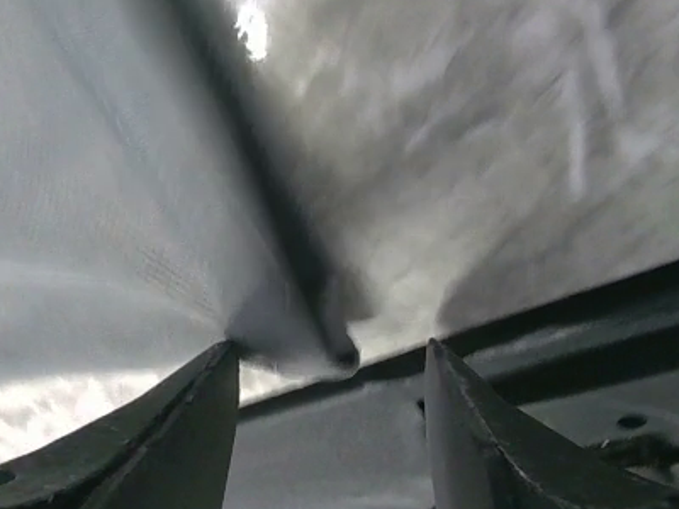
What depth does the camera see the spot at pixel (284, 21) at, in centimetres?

10.2

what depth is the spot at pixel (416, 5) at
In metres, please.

0.096

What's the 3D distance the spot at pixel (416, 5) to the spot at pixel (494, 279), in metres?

0.059

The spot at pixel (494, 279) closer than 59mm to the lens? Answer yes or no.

no

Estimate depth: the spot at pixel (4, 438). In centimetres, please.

24.2

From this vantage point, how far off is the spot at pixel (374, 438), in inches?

7.4

